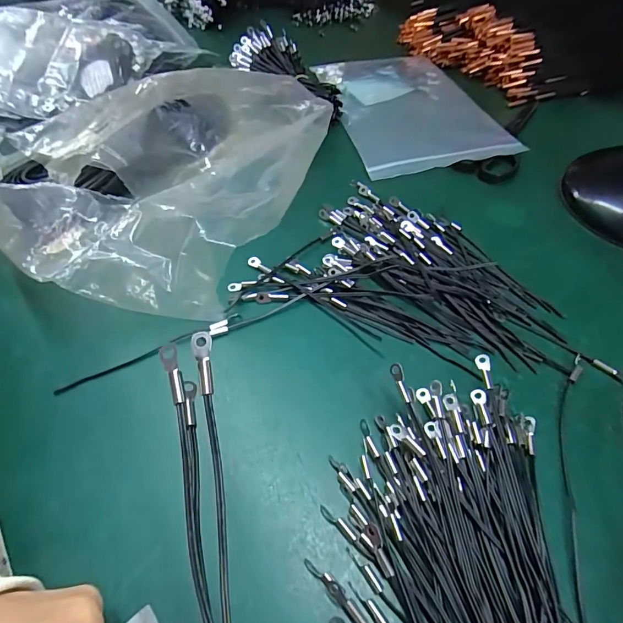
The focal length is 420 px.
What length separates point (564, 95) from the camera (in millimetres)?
475

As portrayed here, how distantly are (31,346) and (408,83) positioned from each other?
0.477 meters

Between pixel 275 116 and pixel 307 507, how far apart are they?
0.356m

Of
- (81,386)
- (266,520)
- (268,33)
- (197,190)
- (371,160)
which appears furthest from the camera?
(268,33)

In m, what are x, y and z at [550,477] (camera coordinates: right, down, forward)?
(0.133, 0.093, 0.232)

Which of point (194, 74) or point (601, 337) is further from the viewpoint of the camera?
point (194, 74)

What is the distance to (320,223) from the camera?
0.359 m

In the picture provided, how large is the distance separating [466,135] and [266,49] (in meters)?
0.235

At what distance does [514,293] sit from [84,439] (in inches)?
11.95

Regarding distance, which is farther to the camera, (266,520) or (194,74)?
(194,74)

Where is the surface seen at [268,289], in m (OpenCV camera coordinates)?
(-0.032, -0.016, 0.312)

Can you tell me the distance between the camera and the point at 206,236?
0.254m

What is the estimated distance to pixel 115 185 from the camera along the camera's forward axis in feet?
0.896

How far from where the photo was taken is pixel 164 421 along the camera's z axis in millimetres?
253

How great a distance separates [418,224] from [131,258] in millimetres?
225

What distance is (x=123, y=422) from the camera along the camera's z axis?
0.255m

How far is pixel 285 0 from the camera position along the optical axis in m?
0.676

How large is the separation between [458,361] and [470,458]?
70 millimetres

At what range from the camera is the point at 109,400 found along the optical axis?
0.868ft

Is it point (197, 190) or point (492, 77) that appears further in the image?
point (492, 77)

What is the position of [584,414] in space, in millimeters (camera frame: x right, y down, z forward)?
(165, 63, 253)

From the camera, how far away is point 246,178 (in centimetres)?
32.7

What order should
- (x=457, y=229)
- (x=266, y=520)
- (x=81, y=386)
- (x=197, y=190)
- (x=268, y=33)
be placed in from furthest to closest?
(x=268, y=33), (x=457, y=229), (x=197, y=190), (x=81, y=386), (x=266, y=520)
